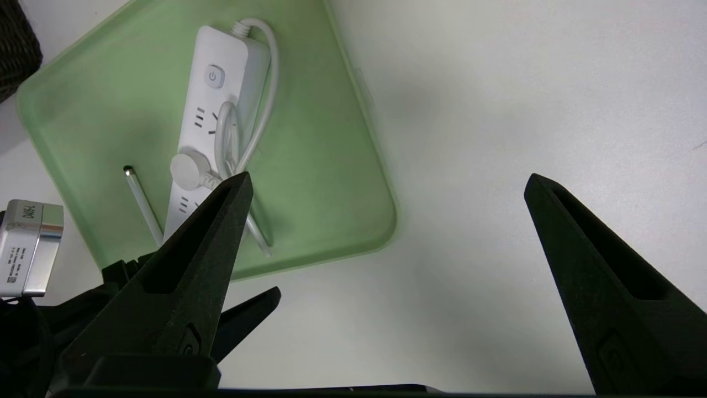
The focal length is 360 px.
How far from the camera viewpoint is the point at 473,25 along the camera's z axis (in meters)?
0.241

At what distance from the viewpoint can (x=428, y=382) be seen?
1.089 ft

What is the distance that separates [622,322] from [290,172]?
0.275 meters

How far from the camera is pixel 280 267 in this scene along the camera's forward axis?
350mm

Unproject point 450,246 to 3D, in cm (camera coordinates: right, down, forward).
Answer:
(7.6, 3.7, 28.9)

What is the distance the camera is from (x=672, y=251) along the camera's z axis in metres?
0.238

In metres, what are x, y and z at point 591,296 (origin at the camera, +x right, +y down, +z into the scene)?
(0.054, 0.022, 0.082)

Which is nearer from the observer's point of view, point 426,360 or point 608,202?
point 608,202

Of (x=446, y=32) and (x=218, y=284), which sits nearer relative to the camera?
(x=218, y=284)

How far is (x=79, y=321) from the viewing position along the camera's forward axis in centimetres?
21.0

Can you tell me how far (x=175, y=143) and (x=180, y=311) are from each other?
0.325 meters

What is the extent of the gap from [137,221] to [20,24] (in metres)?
0.227

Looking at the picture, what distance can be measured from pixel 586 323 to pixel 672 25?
0.222 m

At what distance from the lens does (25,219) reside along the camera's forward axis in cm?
17.6

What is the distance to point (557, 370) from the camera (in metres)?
0.287

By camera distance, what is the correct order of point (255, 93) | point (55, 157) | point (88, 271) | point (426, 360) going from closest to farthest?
1. point (255, 93)
2. point (426, 360)
3. point (55, 157)
4. point (88, 271)

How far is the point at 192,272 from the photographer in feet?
0.255

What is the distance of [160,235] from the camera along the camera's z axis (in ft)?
1.278

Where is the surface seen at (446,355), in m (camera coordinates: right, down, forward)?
(0.080, 0.137, 0.318)

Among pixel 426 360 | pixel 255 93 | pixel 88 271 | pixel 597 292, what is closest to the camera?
pixel 597 292

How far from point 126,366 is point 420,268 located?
10.42 inches

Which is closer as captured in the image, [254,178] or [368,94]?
[368,94]

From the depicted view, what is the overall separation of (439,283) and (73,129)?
1.378 ft
